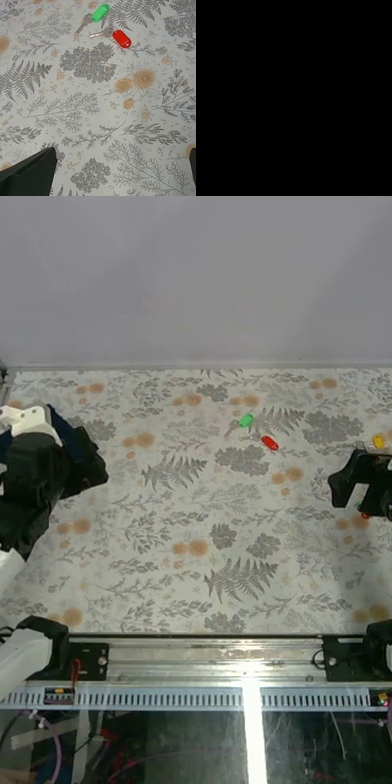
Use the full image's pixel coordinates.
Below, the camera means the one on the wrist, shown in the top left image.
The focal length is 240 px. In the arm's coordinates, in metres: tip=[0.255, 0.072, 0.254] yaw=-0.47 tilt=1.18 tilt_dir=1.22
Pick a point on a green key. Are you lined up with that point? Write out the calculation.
Green key: pixel (100, 12)
Going straight down, the gripper lands at: (168, 177)
Gap right in the picture: about -0.123 m
Gap up in the picture: about 0.342 m
Picture right, in the arm's axes = (cos(yaw), sin(yaw)) = (cos(-0.47), sin(-0.47)) = (0.892, -0.453)
Picture up, in the arm's axes = (-sin(yaw), cos(yaw)) = (0.453, 0.892)
Move = gap right * picture right + gap up * picture up = -0.123 * (0.892, -0.453) + 0.342 * (0.453, 0.892) = (0.045, 0.361) m
New position = tip + move = (0.255, 0.072) + (0.045, 0.361) = (0.300, 0.433) m
Length of the move = sqrt(0.045^2 + 0.361^2) = 0.364 m
Lined up (within 0.02 m)? 0.364 >= 0.02, so no
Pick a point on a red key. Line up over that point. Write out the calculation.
Red key: pixel (121, 38)
Going straight down, the gripper lands at: (168, 177)
Gap right in the picture: about -0.076 m
Gap up in the picture: about 0.270 m
Picture right, in the arm's axes = (cos(yaw), sin(yaw)) = (cos(-0.47), sin(-0.47)) = (0.892, -0.453)
Picture up, in the arm's axes = (-sin(yaw), cos(yaw)) = (0.453, 0.892)
Move = gap right * picture right + gap up * picture up = -0.076 * (0.892, -0.453) + 0.270 * (0.453, 0.892) = (0.055, 0.275) m
New position = tip + move = (0.255, 0.072) + (0.055, 0.275) = (0.310, 0.347) m
Length of the move = sqrt(0.055^2 + 0.275^2) = 0.280 m
Lined up already (within 0.02 m)? 0.280 >= 0.02, so no
